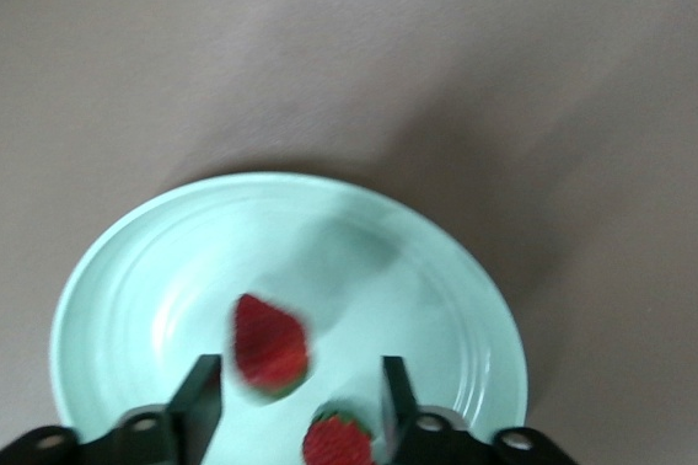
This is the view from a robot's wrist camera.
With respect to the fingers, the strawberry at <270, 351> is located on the left.
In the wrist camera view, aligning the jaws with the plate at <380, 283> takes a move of 3.1 centimeters to the right and 2.4 centimeters up.
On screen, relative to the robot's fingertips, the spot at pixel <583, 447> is lower.
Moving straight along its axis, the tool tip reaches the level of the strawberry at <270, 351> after 1.8 centimeters.
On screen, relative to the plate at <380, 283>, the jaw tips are lower.
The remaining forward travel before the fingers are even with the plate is 3.9 centimeters.
